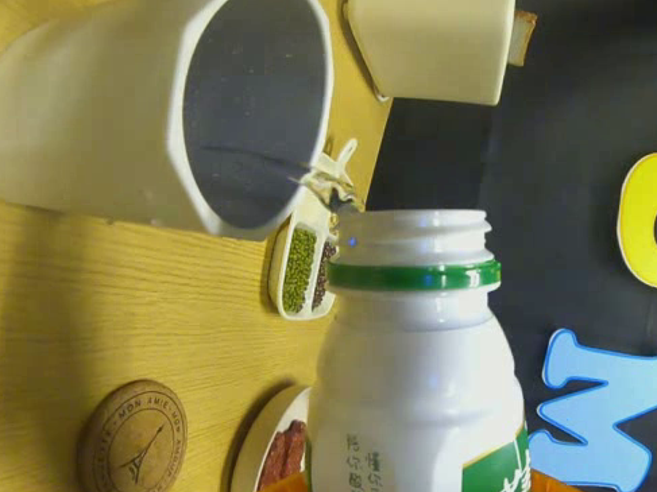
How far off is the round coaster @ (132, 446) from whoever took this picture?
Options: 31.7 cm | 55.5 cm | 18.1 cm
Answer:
18.1 cm
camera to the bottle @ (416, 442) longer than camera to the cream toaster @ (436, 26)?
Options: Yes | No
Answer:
No
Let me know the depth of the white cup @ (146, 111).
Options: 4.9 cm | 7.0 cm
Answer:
7.0 cm
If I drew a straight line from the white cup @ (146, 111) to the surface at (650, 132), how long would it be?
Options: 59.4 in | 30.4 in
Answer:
30.4 in
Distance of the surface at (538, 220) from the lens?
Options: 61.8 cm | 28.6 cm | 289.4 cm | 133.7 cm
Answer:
61.8 cm
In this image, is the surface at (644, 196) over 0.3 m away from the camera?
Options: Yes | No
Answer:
Yes
